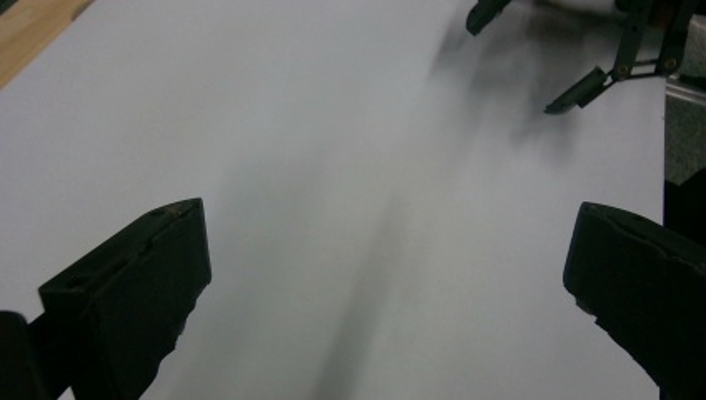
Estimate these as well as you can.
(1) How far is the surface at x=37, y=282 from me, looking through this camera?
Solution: 22.2 centimetres
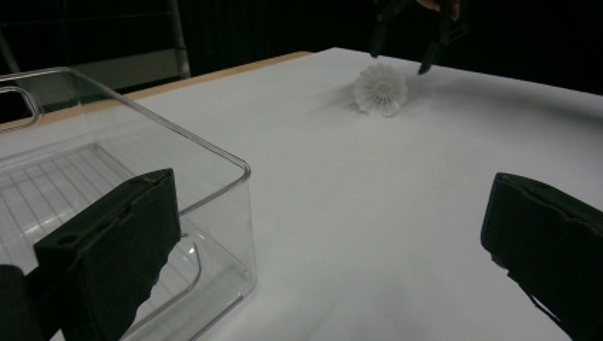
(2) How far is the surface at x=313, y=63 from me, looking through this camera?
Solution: 58.8 centimetres
